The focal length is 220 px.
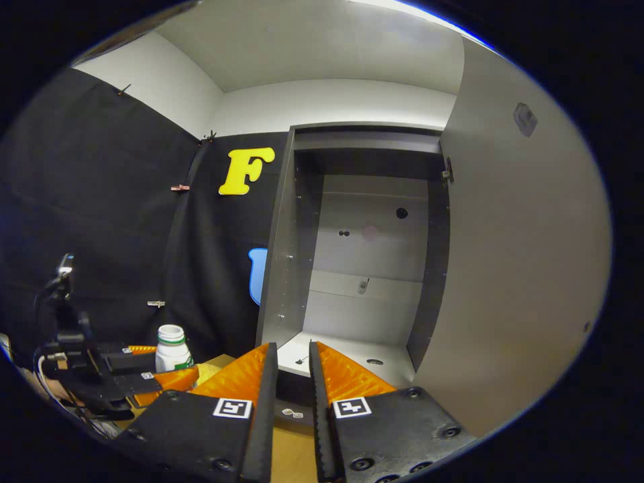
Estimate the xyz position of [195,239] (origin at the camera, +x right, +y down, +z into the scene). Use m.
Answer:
(-0.609, -0.016, 0.912)

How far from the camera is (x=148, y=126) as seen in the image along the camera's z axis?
0.676 meters

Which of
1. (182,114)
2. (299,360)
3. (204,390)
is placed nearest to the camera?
(204,390)

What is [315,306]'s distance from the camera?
26.02 inches

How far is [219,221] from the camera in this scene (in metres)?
0.927

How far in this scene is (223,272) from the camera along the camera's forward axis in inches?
34.97

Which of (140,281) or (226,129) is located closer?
(140,281)

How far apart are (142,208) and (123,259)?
0.289 meters

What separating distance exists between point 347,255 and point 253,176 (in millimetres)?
642

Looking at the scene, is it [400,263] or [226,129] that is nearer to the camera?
[400,263]

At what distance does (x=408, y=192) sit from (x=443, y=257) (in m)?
0.303

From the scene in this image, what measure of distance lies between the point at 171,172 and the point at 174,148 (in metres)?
0.170

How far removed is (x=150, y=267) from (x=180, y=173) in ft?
1.976

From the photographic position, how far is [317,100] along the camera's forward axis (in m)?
1.332

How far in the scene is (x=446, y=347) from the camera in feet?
0.856

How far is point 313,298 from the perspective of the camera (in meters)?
0.667

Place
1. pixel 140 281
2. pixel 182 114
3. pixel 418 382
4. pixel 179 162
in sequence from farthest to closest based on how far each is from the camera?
pixel 182 114
pixel 179 162
pixel 140 281
pixel 418 382

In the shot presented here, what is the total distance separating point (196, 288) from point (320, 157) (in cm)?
87.8

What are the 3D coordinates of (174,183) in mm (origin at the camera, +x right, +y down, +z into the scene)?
(-770, -363, 911)

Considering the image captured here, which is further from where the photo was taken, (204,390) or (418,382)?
(418,382)

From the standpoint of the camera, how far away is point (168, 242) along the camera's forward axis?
88.7cm

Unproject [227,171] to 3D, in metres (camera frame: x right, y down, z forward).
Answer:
(-0.476, -0.419, 0.982)

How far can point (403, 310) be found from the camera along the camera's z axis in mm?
595
